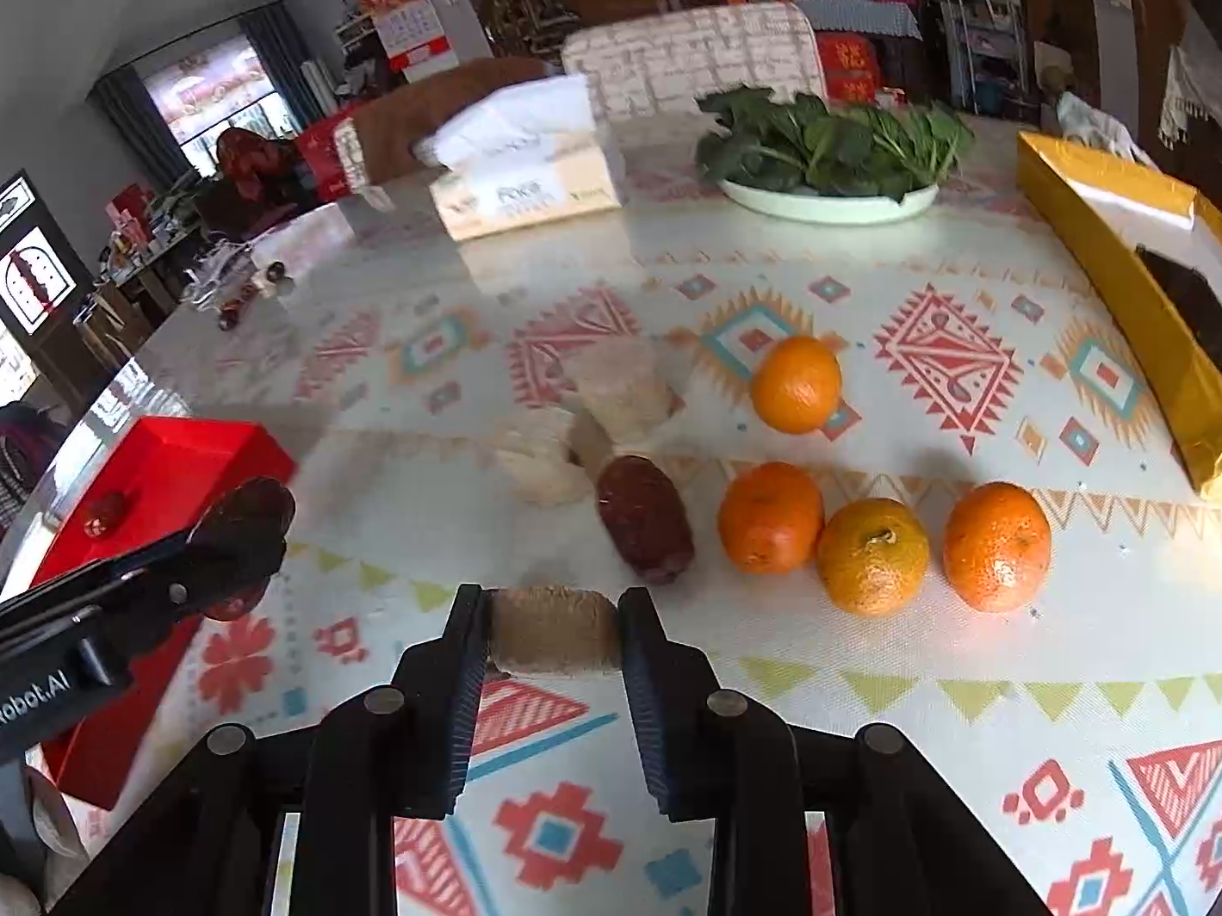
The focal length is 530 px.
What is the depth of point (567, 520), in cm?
19.3
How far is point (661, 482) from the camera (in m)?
0.16
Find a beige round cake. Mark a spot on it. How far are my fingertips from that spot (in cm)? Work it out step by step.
Where the fingertips would meet: at (551, 609), depth ≈ 12.9 cm
Beige round cake: at (554, 632), depth ≈ 11.0 cm
Ahead = object depth − fingertip depth = 11.0 − 12.9 = -1.9 cm
Right of the fingertips ≈ 0.0 cm
Down from the fingertips ≈ 0.0 cm
Total distance = √(ahead² + right² + down²) = √((-1.9)² + 0.0² + 0.0²) = 1.9 cm
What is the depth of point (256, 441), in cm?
24.9
